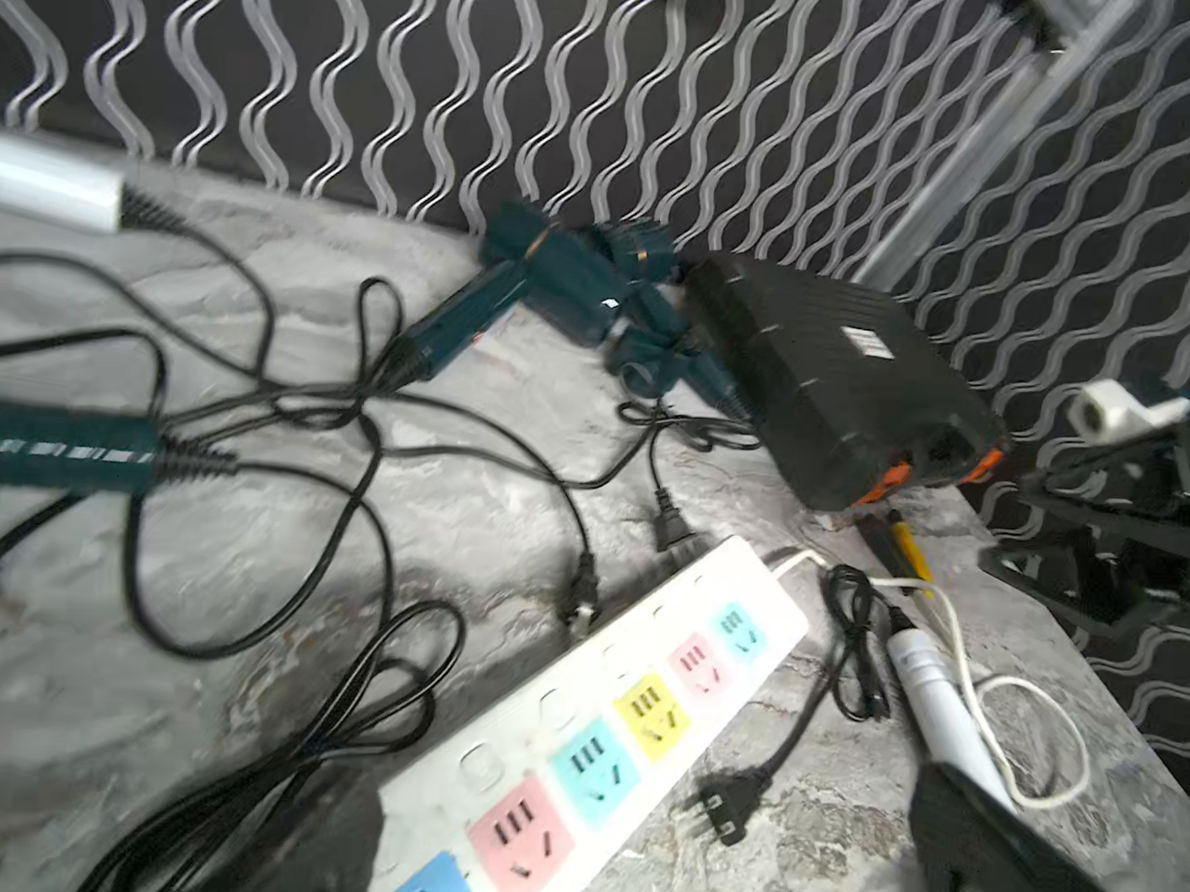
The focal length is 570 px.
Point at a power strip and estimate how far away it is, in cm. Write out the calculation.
Pixel: (521, 802)
Edge pixels: (478, 717), (621, 845)
Span in pixels = √((621 − 478)² + (845 − 717)²) = 192 px
Real span ≈ 8.0 cm
Depth = focal length × real span ÷ span in pixels = 570 × 8.0 ÷ 192 = 23.8 cm
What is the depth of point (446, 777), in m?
0.225
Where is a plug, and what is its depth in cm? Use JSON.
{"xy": [730, 795], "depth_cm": 29.8}
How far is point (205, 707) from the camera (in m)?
0.225
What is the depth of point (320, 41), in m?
0.403
